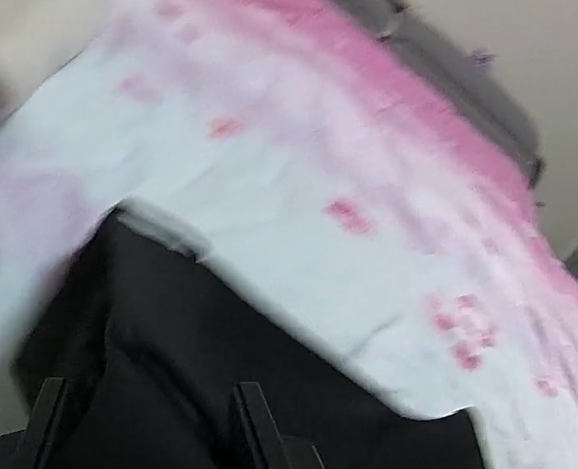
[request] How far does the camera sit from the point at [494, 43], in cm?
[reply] Close to 219.1 centimetres.
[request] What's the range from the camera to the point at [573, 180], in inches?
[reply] Looks like 95.9 inches.
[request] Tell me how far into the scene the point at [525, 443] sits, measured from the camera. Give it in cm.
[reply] Depth: 47.0 centimetres.
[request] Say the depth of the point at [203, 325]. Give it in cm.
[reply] The point at [203, 325] sits about 23.7 centimetres away.
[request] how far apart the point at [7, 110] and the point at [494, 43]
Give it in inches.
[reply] Around 94.4 inches.
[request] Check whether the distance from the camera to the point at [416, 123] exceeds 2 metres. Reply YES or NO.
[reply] NO.
